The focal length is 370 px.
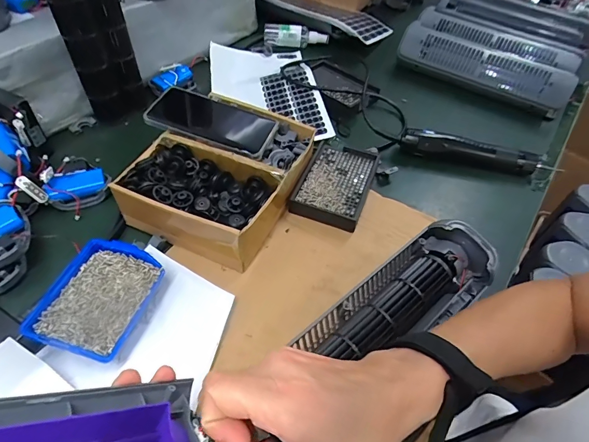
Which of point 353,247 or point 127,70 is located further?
point 127,70

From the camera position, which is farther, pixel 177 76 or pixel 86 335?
pixel 177 76

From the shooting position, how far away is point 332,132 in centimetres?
58.6

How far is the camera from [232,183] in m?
0.462

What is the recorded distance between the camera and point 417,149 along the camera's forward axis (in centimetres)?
56.6

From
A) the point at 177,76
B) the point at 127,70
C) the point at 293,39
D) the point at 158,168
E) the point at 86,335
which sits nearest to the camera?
the point at 86,335

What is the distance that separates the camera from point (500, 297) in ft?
1.023

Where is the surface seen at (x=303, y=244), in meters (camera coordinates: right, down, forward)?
(0.011, 0.028, 0.459)

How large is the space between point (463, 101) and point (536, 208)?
0.296m

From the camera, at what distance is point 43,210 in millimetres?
459

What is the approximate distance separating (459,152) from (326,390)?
46.7cm

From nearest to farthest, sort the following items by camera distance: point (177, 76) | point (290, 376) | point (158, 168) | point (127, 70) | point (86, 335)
point (290, 376)
point (86, 335)
point (158, 168)
point (127, 70)
point (177, 76)

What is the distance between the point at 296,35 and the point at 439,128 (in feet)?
1.156

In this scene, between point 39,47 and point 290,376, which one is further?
point 39,47

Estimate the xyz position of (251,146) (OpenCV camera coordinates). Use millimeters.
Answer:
(-109, -187, 937)

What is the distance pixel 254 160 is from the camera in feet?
1.437

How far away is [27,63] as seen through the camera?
502mm

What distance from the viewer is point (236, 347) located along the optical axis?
1.202ft

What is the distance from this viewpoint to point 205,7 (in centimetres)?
70.3

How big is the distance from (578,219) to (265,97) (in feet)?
1.894

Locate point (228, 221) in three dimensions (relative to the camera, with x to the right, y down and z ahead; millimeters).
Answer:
(-76, 0, 430)

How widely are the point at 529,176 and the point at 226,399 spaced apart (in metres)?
0.563

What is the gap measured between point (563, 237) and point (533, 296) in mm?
429
